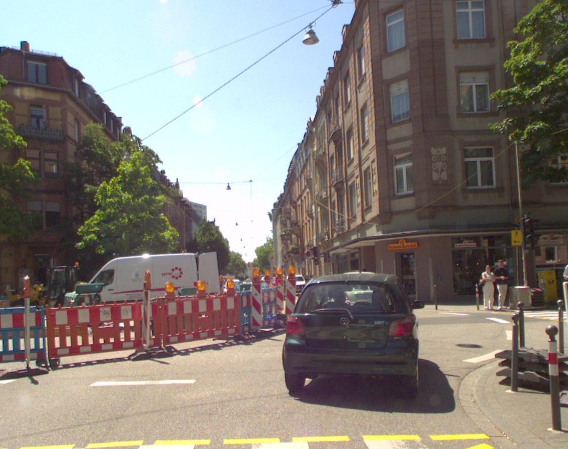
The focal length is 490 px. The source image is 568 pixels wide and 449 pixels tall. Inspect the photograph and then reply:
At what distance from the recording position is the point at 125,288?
66.9 feet

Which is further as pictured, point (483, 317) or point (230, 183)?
point (230, 183)

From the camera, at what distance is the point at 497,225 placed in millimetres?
23800

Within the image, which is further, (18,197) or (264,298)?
(18,197)

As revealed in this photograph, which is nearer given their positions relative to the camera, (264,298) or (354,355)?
(354,355)

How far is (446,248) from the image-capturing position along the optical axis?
23458 millimetres

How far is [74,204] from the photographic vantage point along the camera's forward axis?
3469 centimetres

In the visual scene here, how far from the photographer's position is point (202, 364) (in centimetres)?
795

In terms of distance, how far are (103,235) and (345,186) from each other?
54.1 ft

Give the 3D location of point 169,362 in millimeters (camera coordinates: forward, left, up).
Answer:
(8335, 2003, -2369)

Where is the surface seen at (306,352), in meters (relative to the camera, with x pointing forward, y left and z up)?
(5.73, -0.25, -1.49)

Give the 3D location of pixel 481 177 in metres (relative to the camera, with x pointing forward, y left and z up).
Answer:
(24.31, -9.21, 2.10)

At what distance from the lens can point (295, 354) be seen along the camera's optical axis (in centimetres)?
569

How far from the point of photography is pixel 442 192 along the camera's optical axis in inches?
929

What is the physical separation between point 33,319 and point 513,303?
7950 mm

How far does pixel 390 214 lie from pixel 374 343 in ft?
65.1

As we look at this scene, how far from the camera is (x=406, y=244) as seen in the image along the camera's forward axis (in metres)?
24.1

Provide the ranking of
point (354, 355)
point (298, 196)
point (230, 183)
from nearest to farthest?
point (354, 355) → point (230, 183) → point (298, 196)

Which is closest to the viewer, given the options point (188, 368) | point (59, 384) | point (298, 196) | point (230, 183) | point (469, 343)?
point (59, 384)

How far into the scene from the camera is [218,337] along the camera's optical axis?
11271 millimetres

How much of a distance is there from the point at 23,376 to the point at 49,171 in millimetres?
36600

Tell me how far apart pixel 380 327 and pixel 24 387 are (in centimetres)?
518

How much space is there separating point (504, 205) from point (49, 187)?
28.8 meters
